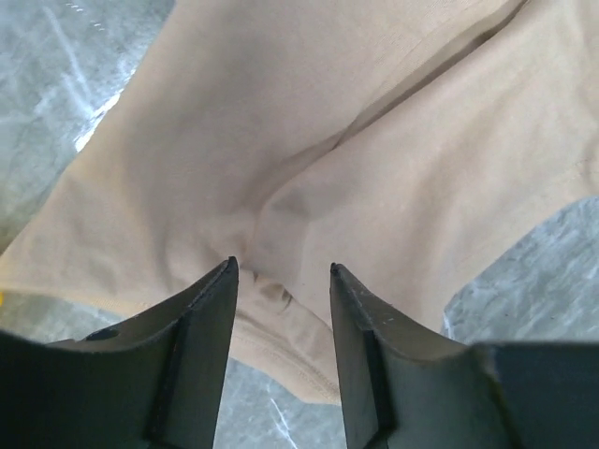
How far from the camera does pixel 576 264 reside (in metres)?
0.253

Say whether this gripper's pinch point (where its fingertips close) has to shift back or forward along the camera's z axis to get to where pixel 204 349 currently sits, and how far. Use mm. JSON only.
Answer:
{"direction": "back", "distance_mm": 50}

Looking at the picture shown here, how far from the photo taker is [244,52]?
0.502 ft

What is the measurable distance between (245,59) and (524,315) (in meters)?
0.256

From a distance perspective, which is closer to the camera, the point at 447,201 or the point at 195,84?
the point at 195,84

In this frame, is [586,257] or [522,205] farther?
[586,257]

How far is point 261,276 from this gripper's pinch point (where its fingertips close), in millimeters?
49

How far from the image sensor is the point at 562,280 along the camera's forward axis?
257mm

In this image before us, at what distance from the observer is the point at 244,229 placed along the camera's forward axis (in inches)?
7.28

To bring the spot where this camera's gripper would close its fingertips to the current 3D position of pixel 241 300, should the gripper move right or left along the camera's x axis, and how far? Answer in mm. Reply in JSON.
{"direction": "left", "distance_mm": 26}

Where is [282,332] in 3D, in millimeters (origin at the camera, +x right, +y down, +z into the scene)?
(-10, 63, 219)

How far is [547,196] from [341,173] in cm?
13.1

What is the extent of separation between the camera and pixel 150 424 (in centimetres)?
6.8

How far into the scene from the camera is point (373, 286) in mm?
212

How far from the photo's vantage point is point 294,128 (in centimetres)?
17.1

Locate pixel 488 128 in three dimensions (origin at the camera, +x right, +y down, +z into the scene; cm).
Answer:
(10.0, -5.2, 19.1)

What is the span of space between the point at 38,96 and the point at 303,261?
139 mm

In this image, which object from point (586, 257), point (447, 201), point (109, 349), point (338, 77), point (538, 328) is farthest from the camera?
point (538, 328)

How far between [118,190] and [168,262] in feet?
0.137

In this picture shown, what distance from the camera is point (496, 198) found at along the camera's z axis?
20.5cm

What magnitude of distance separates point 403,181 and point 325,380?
14.2cm

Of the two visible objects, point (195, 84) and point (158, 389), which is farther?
point (195, 84)

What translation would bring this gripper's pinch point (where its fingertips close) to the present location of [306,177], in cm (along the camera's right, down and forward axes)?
(1.0, -4.2, 2.8)

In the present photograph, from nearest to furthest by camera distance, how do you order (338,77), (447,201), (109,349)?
(109,349)
(338,77)
(447,201)

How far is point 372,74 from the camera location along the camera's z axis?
0.554 feet

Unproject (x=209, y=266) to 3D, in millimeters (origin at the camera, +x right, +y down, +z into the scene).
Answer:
(-45, 20, 186)

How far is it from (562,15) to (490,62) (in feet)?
0.134
